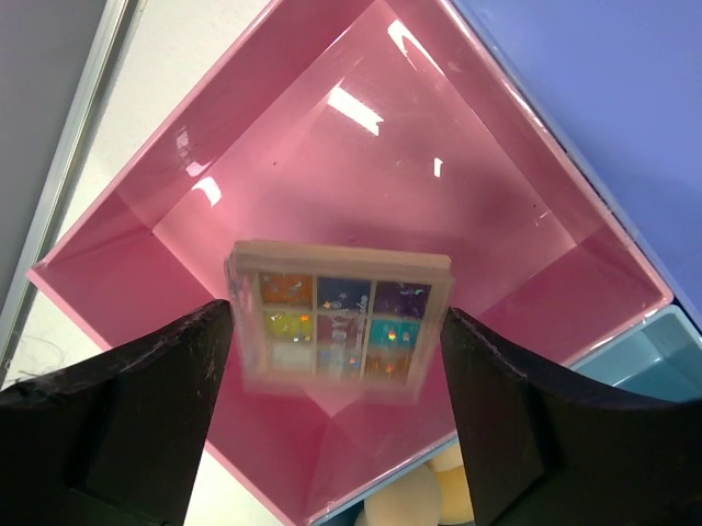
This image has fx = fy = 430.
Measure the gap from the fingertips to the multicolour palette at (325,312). 0.8cm
